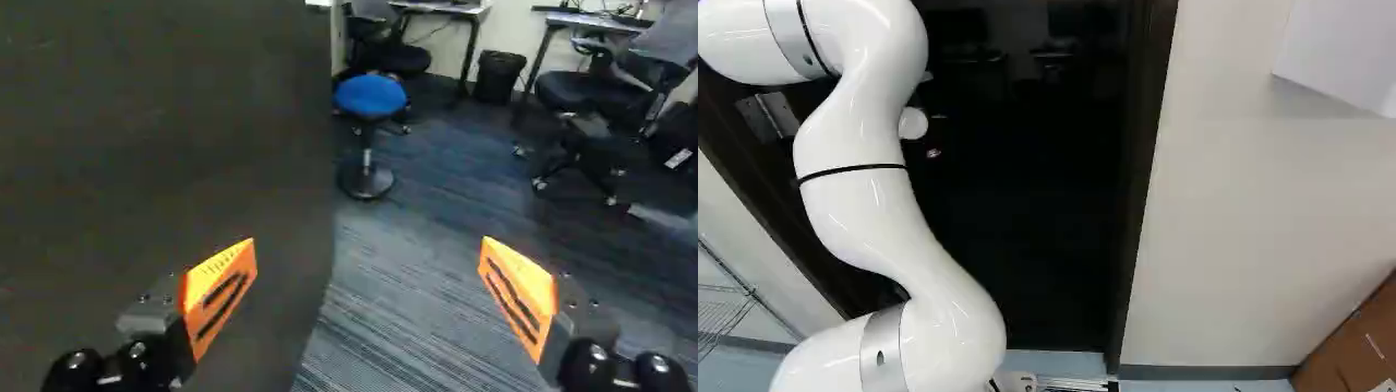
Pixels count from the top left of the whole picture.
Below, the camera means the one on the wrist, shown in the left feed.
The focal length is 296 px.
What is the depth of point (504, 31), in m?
2.513
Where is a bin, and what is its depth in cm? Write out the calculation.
Pixel: (496, 75)
Edges: (478, 74), (515, 82)
Span in pixels = √((515 − 478)² + (82 − 74)²) = 38 px
Physical span ≈ 31.7 cm
Depth = focal length × physical span / span in pixels = 296 × 31.7 / 38 = 246.9 cm
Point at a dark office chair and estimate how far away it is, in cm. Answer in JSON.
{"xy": [391, 54], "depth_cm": 199.0}
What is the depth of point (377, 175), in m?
1.607
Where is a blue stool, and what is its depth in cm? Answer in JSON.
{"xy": [371, 96], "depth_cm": 129.4}
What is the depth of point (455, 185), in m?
1.693
